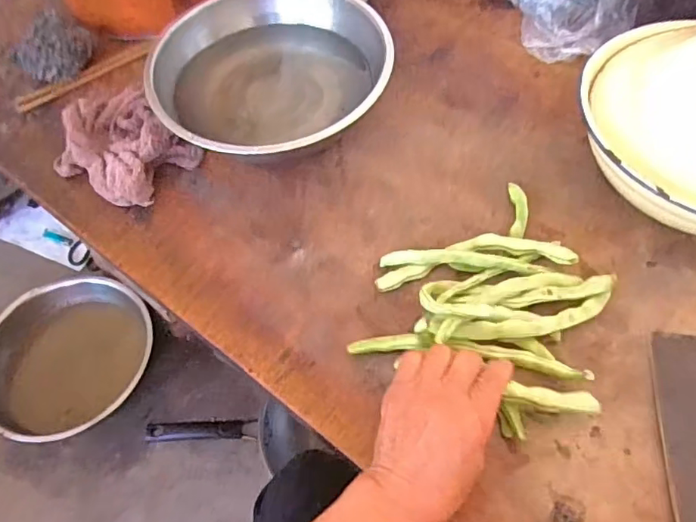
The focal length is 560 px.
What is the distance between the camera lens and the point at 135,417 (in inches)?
39.80

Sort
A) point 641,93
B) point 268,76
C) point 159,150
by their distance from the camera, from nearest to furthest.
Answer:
point 641,93, point 159,150, point 268,76

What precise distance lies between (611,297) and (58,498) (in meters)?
0.95

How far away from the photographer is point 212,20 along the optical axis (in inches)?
22.13

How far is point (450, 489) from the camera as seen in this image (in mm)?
354

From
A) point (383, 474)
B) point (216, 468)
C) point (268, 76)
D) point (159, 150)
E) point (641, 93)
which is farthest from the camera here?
point (216, 468)

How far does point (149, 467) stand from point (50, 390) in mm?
225

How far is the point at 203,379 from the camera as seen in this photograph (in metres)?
1.05

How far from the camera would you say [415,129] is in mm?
577

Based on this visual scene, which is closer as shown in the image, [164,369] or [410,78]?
[410,78]

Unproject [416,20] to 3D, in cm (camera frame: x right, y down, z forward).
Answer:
(8.4, -29.6, 68.4)

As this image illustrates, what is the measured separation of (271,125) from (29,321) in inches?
28.30

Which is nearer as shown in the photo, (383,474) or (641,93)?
(383,474)

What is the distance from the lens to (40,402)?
984 mm

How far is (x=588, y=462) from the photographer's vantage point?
16.14 inches

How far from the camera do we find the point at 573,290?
0.46 metres

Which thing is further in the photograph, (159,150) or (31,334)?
(31,334)

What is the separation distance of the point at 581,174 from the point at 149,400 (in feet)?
2.73

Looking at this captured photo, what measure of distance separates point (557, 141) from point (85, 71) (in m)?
0.52

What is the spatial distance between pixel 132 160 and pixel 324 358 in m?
0.27

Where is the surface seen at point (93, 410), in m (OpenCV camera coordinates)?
(-0.457, 0.268, 0.998)

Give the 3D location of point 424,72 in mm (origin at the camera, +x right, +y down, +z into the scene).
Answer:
(85, -212, 626)

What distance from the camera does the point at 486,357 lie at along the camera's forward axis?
425 millimetres
